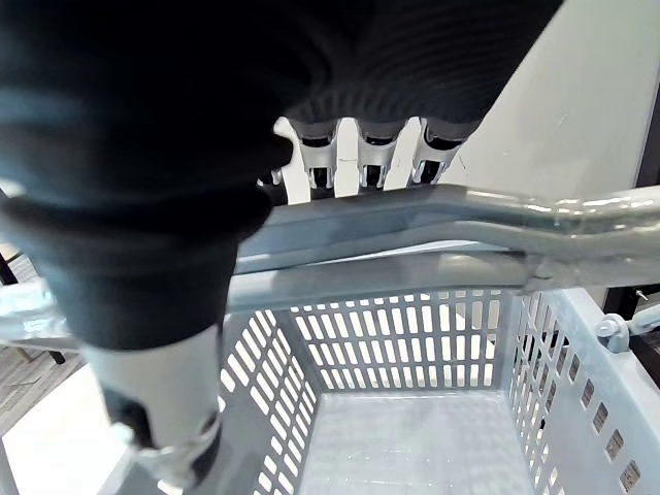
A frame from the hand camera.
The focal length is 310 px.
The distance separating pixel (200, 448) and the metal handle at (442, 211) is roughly 10.1 cm.
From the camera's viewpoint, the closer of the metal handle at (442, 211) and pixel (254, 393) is the metal handle at (442, 211).
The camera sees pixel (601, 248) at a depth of 10.0 cm.
